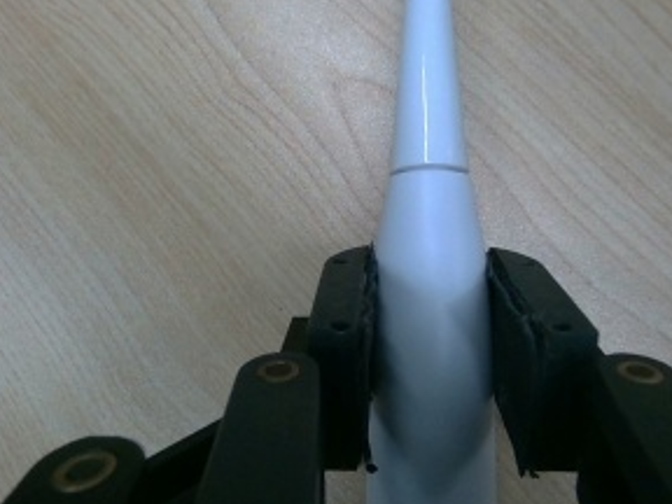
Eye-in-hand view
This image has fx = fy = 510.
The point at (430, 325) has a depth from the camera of 82 millimeters.
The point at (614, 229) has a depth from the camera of 107 millimeters.
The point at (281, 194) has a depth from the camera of 117 millimeters.
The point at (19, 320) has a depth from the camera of 124 millimeters.
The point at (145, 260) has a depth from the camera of 121 millimeters.
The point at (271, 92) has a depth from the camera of 119 millimeters.
